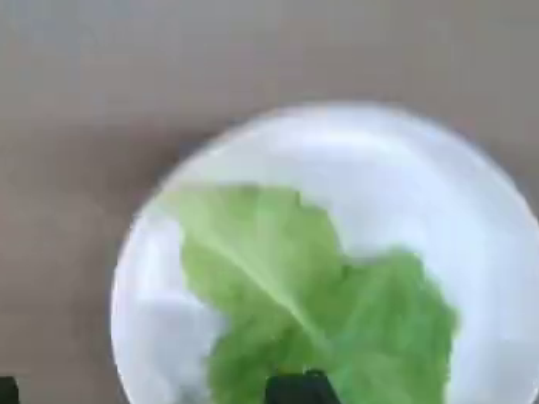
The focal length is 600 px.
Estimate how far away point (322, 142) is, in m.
0.24
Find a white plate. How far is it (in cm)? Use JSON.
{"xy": [397, 179], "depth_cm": 24.8}
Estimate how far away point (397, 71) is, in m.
0.24
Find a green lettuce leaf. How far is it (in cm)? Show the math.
Location: (305, 307)
Edge pixels: (214, 347), (448, 304)
Size in the image = √((448 − 214)² + (347 − 304)²) = 238 px
Real size ≈ 10.4 cm
Depth = focal length × real size / size in the image = 600 × 10.4 / 238 = 26.2 cm
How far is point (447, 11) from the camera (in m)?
0.24
